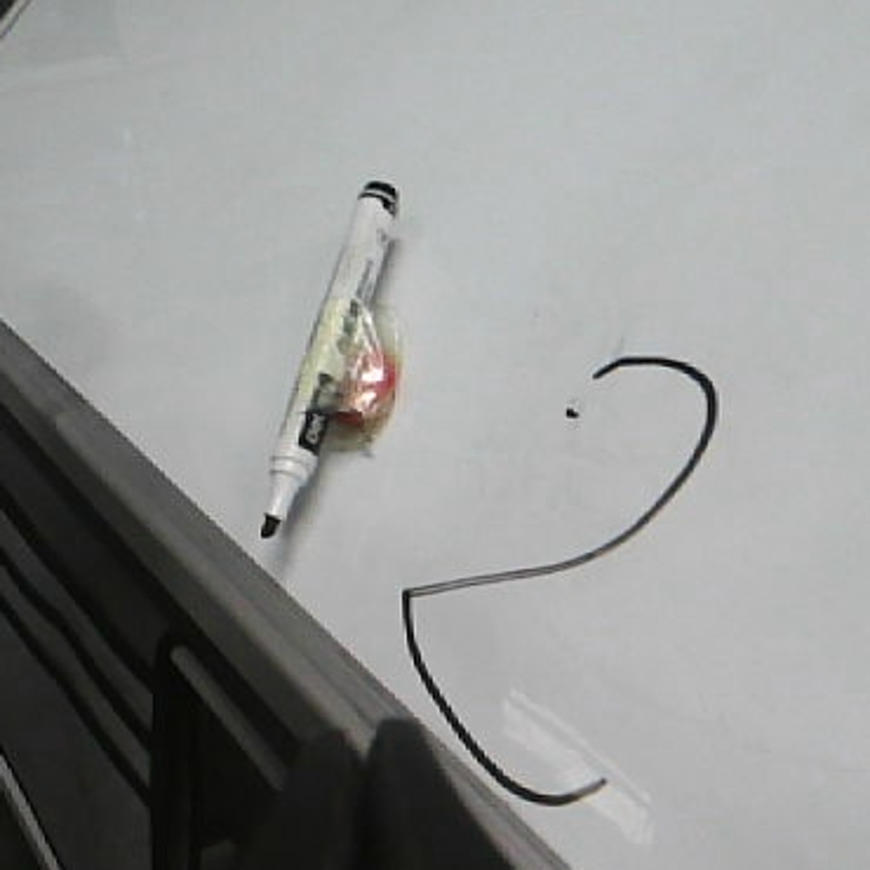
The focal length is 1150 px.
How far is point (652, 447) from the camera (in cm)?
31.6
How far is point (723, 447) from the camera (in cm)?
30.3
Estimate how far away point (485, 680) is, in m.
0.314
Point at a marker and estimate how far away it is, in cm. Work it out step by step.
Position in the image: (353, 278)
Endpoints: (266, 538), (389, 187)
Apparent span = √((389 - 266)² + (538 - 187)²) = 372 px
Real span ≈ 13.3 cm
Distance from the camera = focal length × real span / apparent span = 1150 × 13.3 / 372 = 41.1 cm
